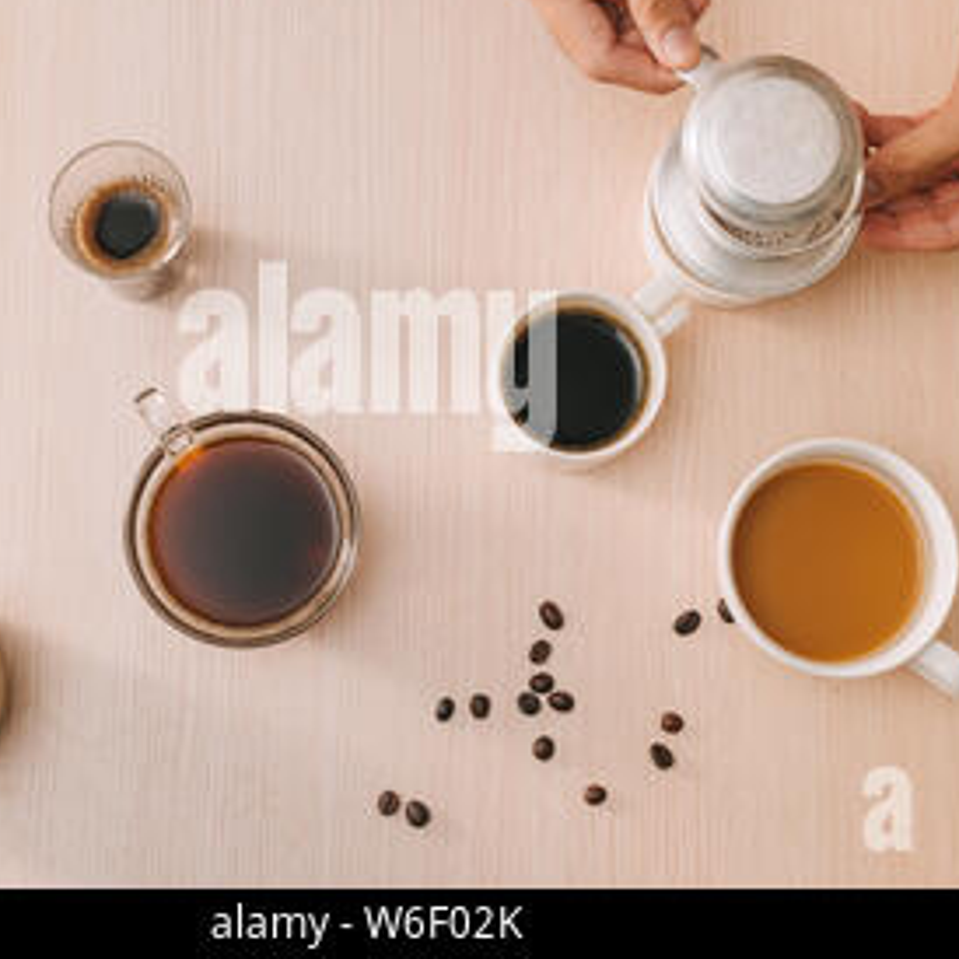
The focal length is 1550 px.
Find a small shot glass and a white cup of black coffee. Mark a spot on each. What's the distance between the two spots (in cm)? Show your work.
Small shot glass: pixel (124, 218), depth ≈ 62.6 cm
White cup of black coffee: pixel (586, 372), depth ≈ 61.0 cm
Offset across the image ≈ 19.4 cm
Depth offset = 62.6 - 61.0 = 1.6 cm
Straight-line distance = sqrt(offset across the image^2 + depth offset^2) = sqrt(19.4^2 + 1.6^2) = 19.5 cm
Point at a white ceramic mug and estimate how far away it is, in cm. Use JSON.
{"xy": [932, 568], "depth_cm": 60.3}
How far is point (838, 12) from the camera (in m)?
0.64
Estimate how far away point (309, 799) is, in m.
0.61
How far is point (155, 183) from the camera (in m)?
0.63
